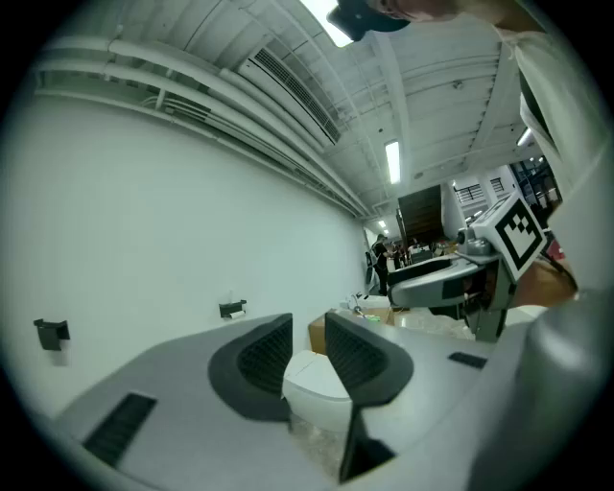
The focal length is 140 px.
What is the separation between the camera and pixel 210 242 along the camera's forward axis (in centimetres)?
87.0

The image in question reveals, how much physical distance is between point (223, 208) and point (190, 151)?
556 mm

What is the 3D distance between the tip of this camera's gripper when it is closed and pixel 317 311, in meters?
1.67

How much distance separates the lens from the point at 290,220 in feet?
5.38

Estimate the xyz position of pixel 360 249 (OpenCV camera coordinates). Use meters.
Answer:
(1.336, 0.141, 3.610)

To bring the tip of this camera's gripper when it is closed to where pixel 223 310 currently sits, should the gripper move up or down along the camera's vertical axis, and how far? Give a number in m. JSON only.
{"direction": "down", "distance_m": 0.367}

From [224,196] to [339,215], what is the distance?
2.39 metres

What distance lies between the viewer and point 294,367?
0.91m

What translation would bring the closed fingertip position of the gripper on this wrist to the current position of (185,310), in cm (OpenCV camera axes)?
(-70.9, 32.4, 52.9)

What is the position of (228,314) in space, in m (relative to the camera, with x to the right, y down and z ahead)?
(-0.510, 0.448, 0.808)

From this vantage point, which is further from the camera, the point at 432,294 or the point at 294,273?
the point at 294,273

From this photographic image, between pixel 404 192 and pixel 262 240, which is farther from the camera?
pixel 404 192

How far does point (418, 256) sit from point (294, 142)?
141.28 inches

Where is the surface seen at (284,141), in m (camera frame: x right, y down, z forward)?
(-0.240, -1.036, 1.266)

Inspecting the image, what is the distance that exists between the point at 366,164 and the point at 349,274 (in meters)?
2.01

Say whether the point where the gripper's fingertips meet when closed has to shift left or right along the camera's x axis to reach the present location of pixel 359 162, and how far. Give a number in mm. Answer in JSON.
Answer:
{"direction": "right", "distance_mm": 826}

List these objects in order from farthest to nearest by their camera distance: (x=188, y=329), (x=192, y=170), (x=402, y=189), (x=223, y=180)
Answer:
(x=402, y=189) → (x=223, y=180) → (x=192, y=170) → (x=188, y=329)

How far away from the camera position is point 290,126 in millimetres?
1117

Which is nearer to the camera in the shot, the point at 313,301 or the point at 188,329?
the point at 188,329

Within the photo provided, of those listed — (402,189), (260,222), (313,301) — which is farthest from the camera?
(402,189)

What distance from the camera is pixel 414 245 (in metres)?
3.51

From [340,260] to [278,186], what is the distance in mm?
1561

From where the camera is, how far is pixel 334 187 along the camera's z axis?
7.115 ft

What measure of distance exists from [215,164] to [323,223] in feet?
5.56

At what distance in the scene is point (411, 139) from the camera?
59.01 inches

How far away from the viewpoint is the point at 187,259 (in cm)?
72.4

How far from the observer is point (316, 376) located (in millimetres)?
791
